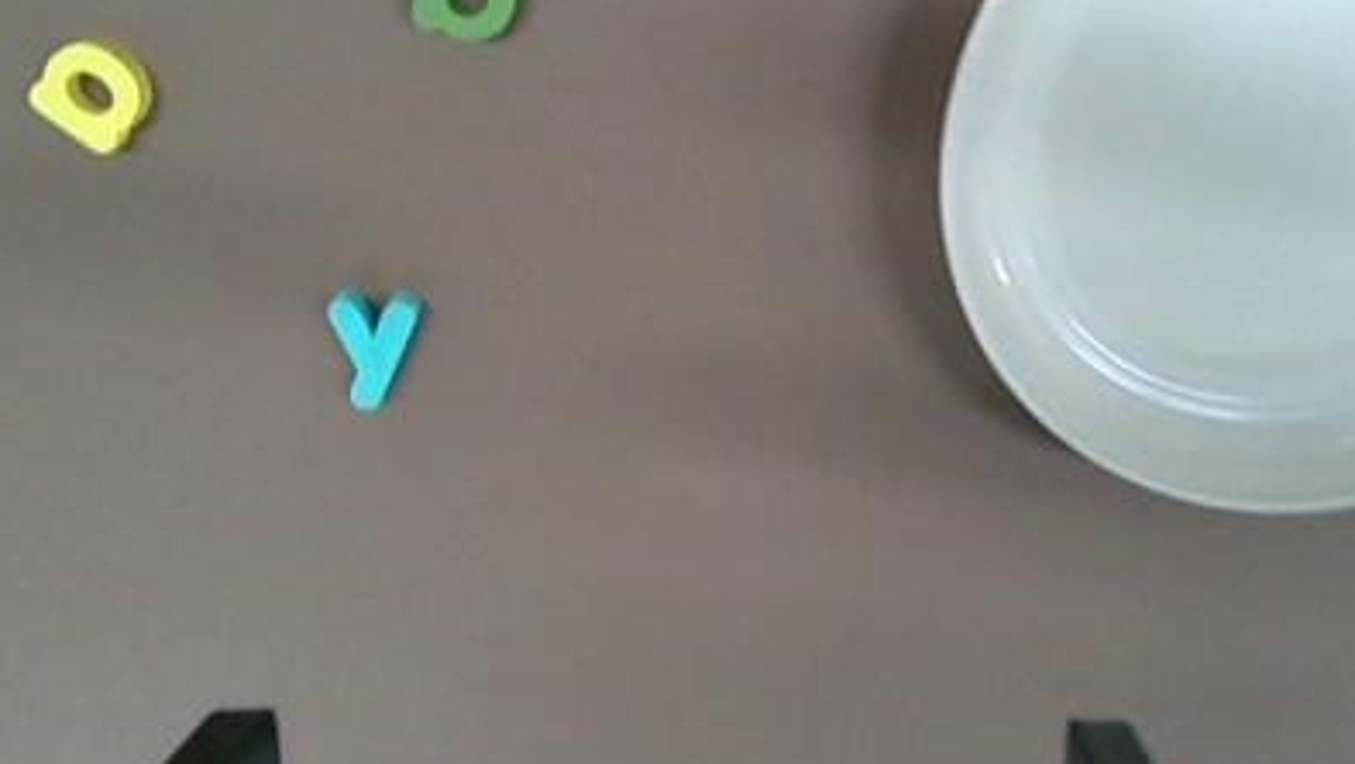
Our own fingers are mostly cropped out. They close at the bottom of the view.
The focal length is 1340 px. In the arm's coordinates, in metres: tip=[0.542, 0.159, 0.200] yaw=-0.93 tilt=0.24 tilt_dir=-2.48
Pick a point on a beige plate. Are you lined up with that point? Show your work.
Beige plate: pixel (1349, 122)
Where the gripper would land: (718, 219)
Error right in the picture: about 0.164 m
Error up in the picture: about 0.025 m
Picture right, in the arm's axes = (cos(yaw), sin(yaw)) = (cos(-0.93), sin(-0.93)) = (0.598, -0.802)
Picture up, in the arm's axes = (-sin(yaw), cos(yaw)) = (0.802, 0.598)
Move = error right * picture right + error up * picture up = 0.164 * (0.598, -0.802) + 0.025 * (0.802, 0.598) = (0.118, -0.117) m
Goal = tip + move = (0.542, 0.159) + (0.118, -0.117) = (0.660, 0.042) m
Length of the move = sqrt(0.118^2 + (-0.117)^2) = 0.166 m
Lined up (within 0.02 m)? 0.166 >= 0.02, so no
